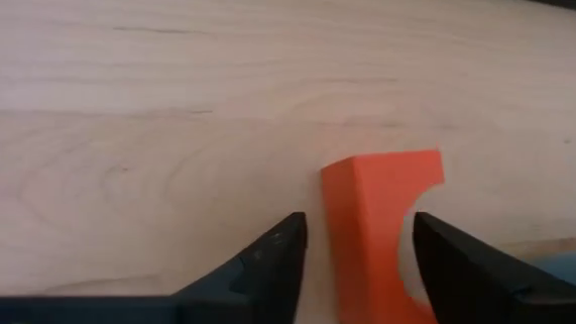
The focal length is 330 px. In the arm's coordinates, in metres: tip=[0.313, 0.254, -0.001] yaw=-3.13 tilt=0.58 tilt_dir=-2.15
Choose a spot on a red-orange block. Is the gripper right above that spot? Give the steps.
Red-orange block: pixel (378, 241)
Where the gripper would land: (355, 231)
Offset right in the picture ~ -0.001 m
Offset up in the picture ~ -0.002 m
Picture right, in the arm's axes = (cos(yaw), sin(yaw)) = (cos(-3.13), sin(-3.13)) = (-1.000, -0.012)
Picture up, in the arm's axes = (-sin(yaw), cos(yaw)) = (0.012, -1.000)
Move = offset right * picture right + offset up * picture up = -0.001 * (-1.000, -0.012) + (-0.002) * (0.012, -1.000) = (0.001, 0.002) m
Goal = tip + move = (0.313, 0.254) + (0.001, 0.002) = (0.314, 0.256) m
Distance to move = sqrt(0.001**2 + 0.002**2) = 0.002 m
Lined up (within 0.02 m)? 0.002 < 0.02, so yes
